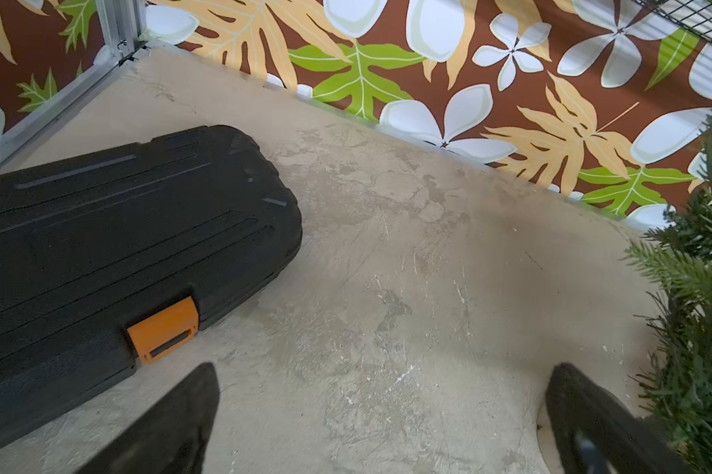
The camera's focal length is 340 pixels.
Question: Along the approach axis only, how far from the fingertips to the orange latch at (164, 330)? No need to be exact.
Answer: 10 centimeters

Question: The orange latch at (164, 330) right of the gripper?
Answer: no

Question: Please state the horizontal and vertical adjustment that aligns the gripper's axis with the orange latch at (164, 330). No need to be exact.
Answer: left 14 centimeters / down 8 centimeters

